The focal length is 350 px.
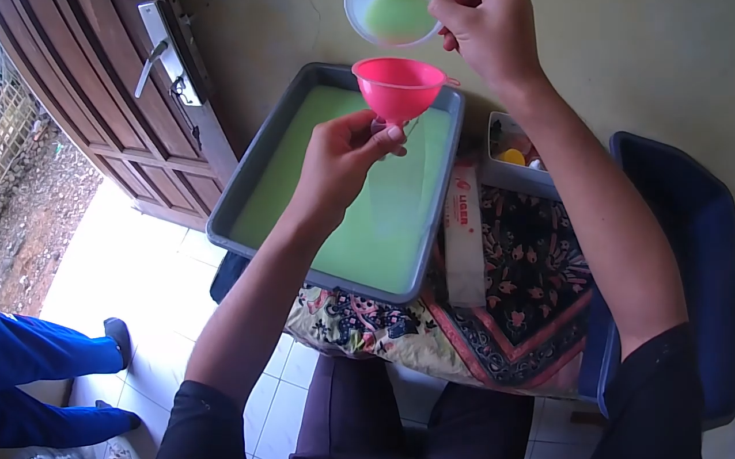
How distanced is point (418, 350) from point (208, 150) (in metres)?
0.633

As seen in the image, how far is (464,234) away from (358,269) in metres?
0.215

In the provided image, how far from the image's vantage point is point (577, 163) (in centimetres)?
22.6

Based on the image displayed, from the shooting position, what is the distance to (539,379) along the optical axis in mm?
473

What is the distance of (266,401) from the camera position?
3.469ft

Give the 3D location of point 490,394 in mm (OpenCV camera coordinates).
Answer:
(278, 377, 704)

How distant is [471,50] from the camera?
0.232 m

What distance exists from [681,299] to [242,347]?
0.411 metres

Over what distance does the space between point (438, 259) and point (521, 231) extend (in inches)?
6.50

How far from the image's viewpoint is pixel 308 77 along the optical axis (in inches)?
23.58

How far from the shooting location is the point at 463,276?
53.9 cm

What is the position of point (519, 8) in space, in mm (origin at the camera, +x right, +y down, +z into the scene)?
(113, -162, 206)

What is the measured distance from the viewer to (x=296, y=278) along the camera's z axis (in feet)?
1.103

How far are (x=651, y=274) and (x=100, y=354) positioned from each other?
4.389 feet

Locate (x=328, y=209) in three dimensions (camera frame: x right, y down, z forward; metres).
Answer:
(-0.034, -0.017, 0.305)

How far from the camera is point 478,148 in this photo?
0.642m

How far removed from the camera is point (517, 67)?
0.723 ft
